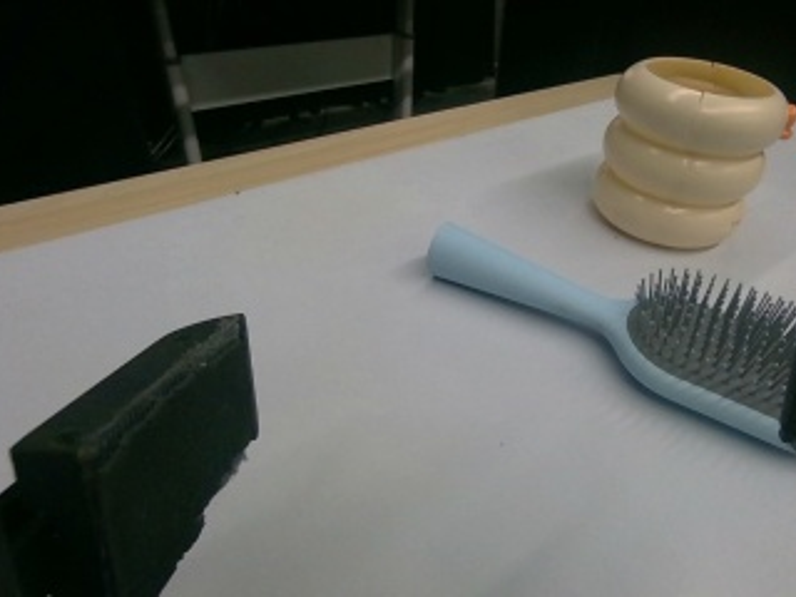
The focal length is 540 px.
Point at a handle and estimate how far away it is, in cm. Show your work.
Pixel: (468, 259)
Endpoints: (431, 243), (603, 326)
Apparent size = sqrt((603 - 431)^2 + (326 - 243)^2) = 191 px
Real size ≈ 10.1 cm
Distance = focal length * real size / apparent size = 540 * 10.1 / 191 = 28.6 cm
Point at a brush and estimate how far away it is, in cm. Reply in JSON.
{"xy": [700, 334], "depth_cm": 24.8}
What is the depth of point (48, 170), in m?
1.306
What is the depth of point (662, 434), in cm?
23.8
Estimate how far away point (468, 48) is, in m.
2.299
